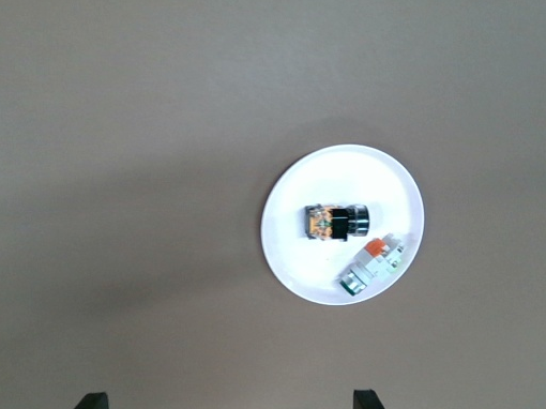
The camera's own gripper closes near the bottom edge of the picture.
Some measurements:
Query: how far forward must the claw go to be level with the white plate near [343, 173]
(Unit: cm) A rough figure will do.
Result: about 31 cm
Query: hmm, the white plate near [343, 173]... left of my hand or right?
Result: right
